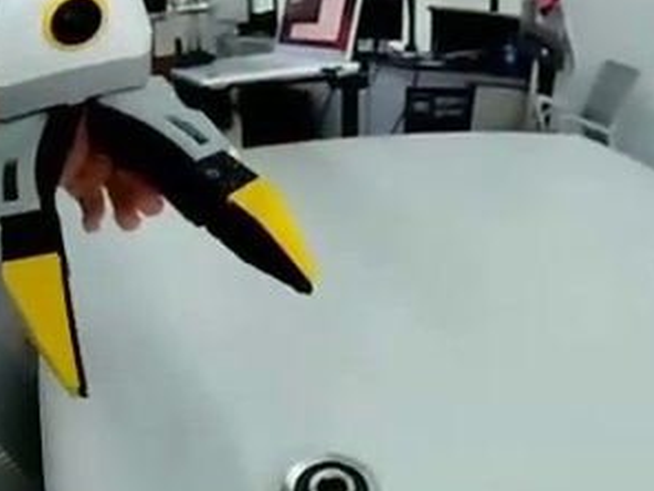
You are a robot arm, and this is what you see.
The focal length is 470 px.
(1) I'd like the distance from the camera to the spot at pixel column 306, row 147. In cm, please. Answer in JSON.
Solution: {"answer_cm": 69.5}
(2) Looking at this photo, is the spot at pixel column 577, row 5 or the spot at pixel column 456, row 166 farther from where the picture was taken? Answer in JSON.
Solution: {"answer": "spot at pixel column 577, row 5"}
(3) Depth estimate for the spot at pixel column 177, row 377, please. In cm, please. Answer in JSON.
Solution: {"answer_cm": 25.1}
